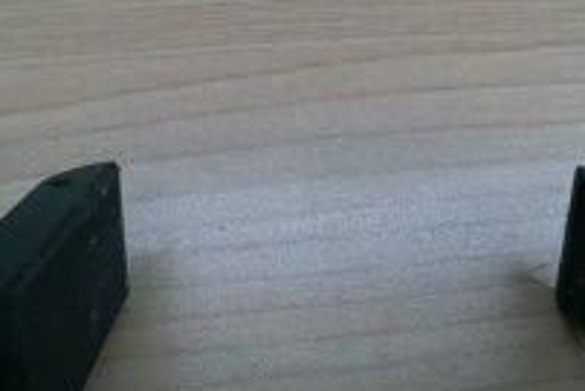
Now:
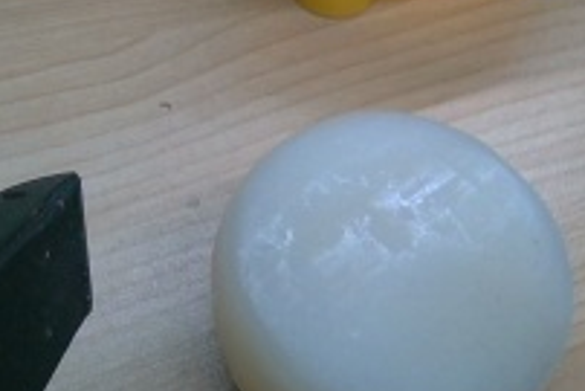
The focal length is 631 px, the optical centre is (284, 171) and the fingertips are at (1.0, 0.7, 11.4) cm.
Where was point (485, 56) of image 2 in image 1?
out of view
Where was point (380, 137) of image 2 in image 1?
out of view
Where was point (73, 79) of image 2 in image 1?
[573, 69]
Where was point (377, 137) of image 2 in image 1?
out of view
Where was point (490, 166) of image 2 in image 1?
out of view
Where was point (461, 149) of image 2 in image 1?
out of view
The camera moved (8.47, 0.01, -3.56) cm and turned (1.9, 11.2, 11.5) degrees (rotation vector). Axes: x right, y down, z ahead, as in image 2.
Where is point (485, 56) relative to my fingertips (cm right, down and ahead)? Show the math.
Same point in image 1: out of view, so can't triangulate
Depth by eye ≈ 18.7 cm
Right of the camera = (x − centre x) × depth / focal length = (485 − 284) × 18.7 / 631 = 6.0 cm
Down from the camera = (y − centre y) × depth / focal length = (56 − 171) × 18.7 / 631 = -3.4 cm
From the fingertips = (right, down, depth) − fingertips = (6.0, -3.4, 18.7) − (1.0, 0.7, 11.4) = (5.0, -4.1, 7.3) cm
Is that point where the fingertips would close? no
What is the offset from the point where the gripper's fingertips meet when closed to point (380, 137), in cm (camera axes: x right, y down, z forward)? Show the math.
Same point in image 1: out of view, so can't triangulate
Depth by eye ≈ 12.0 cm
Right of the camera = (x − centre x) × depth / focal length = (380 − 284) × 12.0 / 631 = 1.8 cm
Down from the camera = (y − centre y) × depth / focal length = (137 − 171) × 12.0 / 631 = -0.6 cm
From the fingertips = (right, down, depth) − fingertips = (1.8, -0.6, 12.0) − (1.0, 0.7, 11.4) = (0.8, -1.3, 0.6) cm
Is that point where the fingertips would close? maybe
